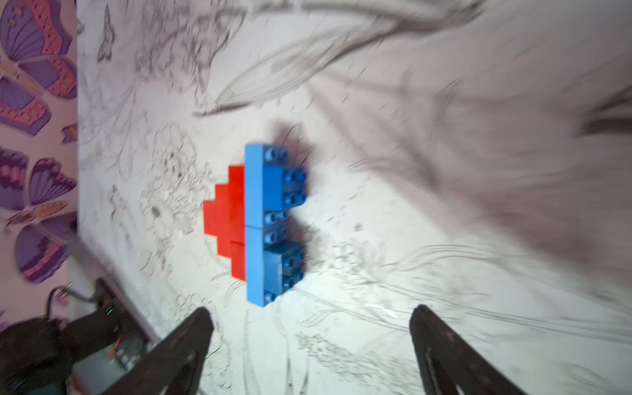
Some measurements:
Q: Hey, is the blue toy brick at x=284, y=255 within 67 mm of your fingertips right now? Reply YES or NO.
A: NO
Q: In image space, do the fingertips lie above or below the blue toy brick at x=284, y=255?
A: below
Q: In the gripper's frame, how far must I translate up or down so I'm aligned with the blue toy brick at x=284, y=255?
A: down: 33 mm
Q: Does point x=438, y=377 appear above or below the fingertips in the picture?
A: below
